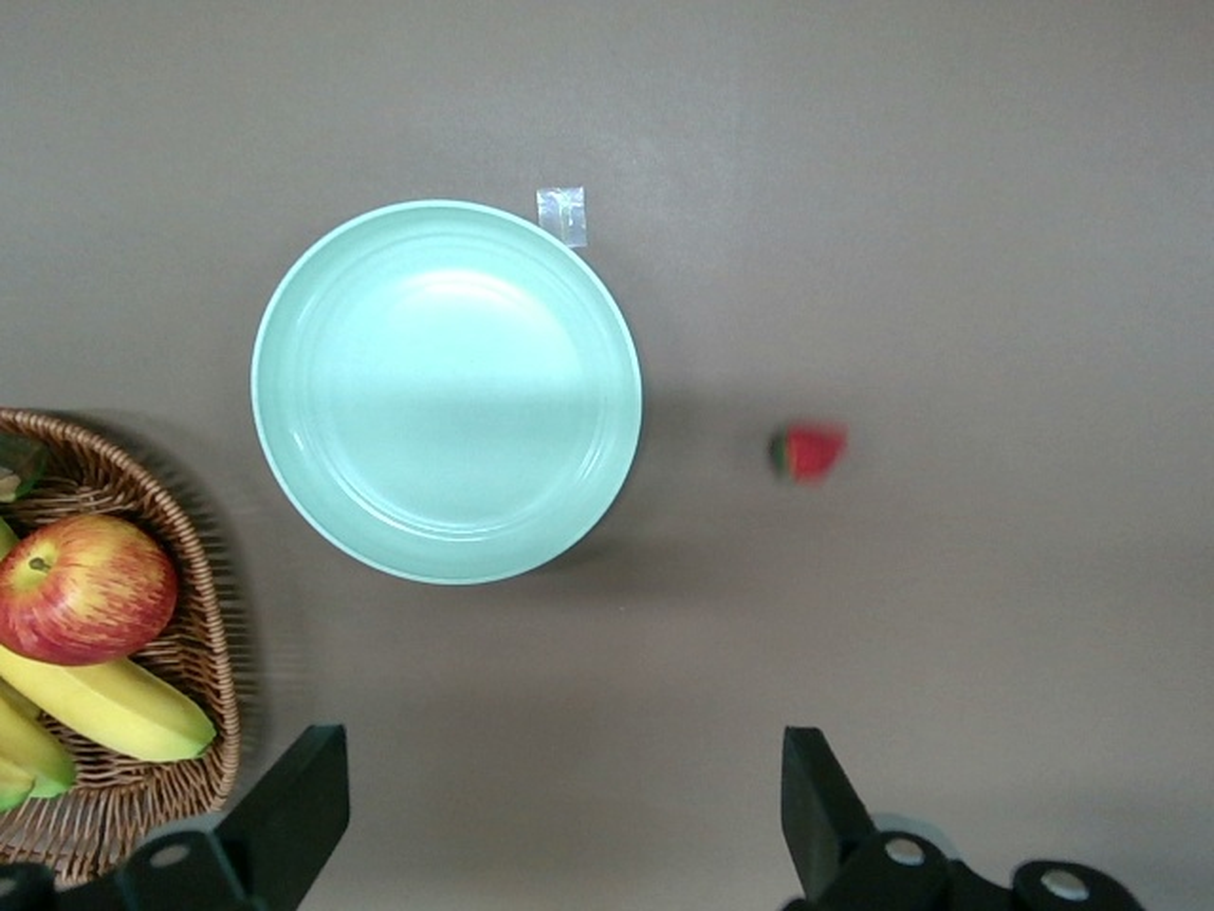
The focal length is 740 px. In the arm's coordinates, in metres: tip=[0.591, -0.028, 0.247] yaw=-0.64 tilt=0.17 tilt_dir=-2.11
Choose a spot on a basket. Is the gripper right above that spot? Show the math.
Basket: at (207, 646)
Spot straight below the gripper: (585, 463)
Error right in the picture: about -0.212 m
Error up in the picture: about -0.095 m
Picture right, in the arm's axes = (cos(yaw), sin(yaw)) = (cos(-0.64), sin(-0.64)) = (0.802, -0.597)
Picture up, in the arm's axes = (-sin(yaw), cos(yaw)) = (0.597, 0.802)
Move = error right * picture right + error up * picture up = -0.212 * (0.802, -0.597) + (-0.095) * (0.597, 0.802) = (-0.227, 0.050) m
Target = tip + move = (0.591, -0.028) + (-0.227, 0.050) = (0.364, 0.022) m
Length of the move = sqrt((-0.227)^2 + 0.050^2) = 0.232 m
Lined up (within 0.02 m)? 0.232 >= 0.02, so no
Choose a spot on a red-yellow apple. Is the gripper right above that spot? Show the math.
Red-yellow apple: at (86, 585)
Spot straight below the gripper: (585, 463)
Error right in the picture: about -0.236 m
Error up in the picture: about -0.038 m
Picture right, in the arm's axes = (cos(yaw), sin(yaw)) = (cos(-0.64), sin(-0.64)) = (0.802, -0.597)
Picture up, in the arm's axes = (-sin(yaw), cos(yaw)) = (0.597, 0.802)
Move = error right * picture right + error up * picture up = -0.236 * (0.802, -0.597) + (-0.038) * (0.597, 0.802) = (-0.212, 0.110) m
Target = tip + move = (0.591, -0.028) + (-0.212, 0.110) = (0.379, 0.082) m
Length of the move = sqrt((-0.212)^2 + 0.110^2) = 0.239 m
Lined up (within 0.02 m)? 0.239 >= 0.02, so no
